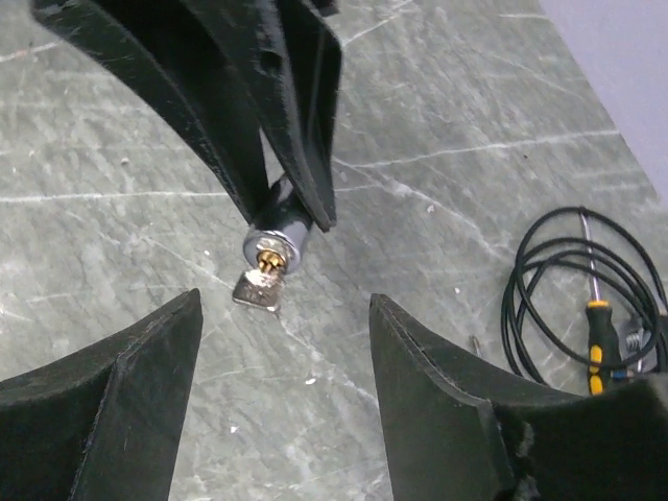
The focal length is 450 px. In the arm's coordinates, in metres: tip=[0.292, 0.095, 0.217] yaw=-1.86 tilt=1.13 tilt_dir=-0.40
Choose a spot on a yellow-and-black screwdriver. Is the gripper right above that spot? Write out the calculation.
Yellow-and-black screwdriver: at (600, 334)
Spot straight below the gripper: (271, 313)
Gap right in the picture ≈ 0.326 m
Gap up in the picture ≈ 0.006 m (measured in the arm's xy plane; from this camera angle, the point appears below the landing spot)
Picture right, in the arm's axes = (cos(yaw), sin(yaw)) = (cos(-1.86), sin(-1.86)) = (-0.285, -0.958)
Picture up, in the arm's axes = (-sin(yaw), cos(yaw)) = (0.958, -0.285)
Move = gap right · picture right + gap up · picture up = 0.326 · (-0.285, -0.958) + 0.006 · (0.958, -0.285) = (-0.087, -0.314) m
Target = tip + move = (0.292, 0.095) + (-0.087, -0.314) = (0.205, -0.219) m
Distance to move = √((-0.087)² + (-0.314)²) = 0.326 m
Lined up (within 0.02 m)? 0.326 ≥ 0.02, so no
